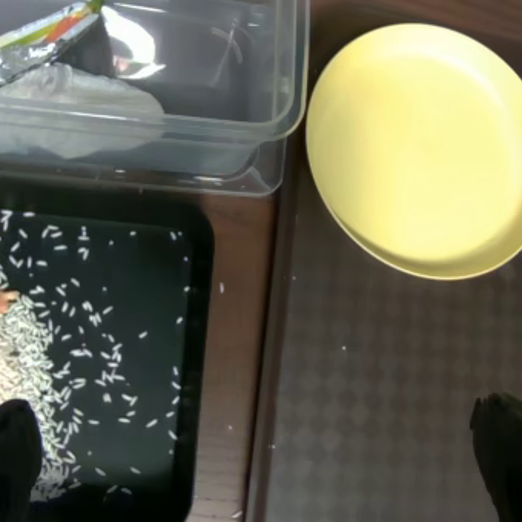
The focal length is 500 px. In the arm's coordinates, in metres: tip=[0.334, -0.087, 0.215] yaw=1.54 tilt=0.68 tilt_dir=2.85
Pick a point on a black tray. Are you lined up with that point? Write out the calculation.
Black tray: pixel (137, 270)
Going straight down, the gripper lands at: (176, 368)
Offset right in the image ≈ -0.026 m
Offset up in the image ≈ 0.060 m
Image right, in the arm's axes = (cos(yaw), sin(yaw)) = (cos(1.54), sin(1.54)) = (0.031, 1.000)
Image up, in the arm's axes = (-sin(yaw), cos(yaw)) = (-1.000, 0.031)
Move = offset right × image right + offset up × image up = -0.026 × (0.031, 1.000) + 0.060 × (-1.000, 0.031) = (-0.061, -0.024) m
Goal = tip + move = (0.334, -0.087) + (-0.061, -0.024) = (0.273, -0.111) m
Distance to move = √((-0.061)² + (-0.024)²) = 0.066 m
Lined up (within 0.02 m)? 0.066 ≥ 0.02, so no
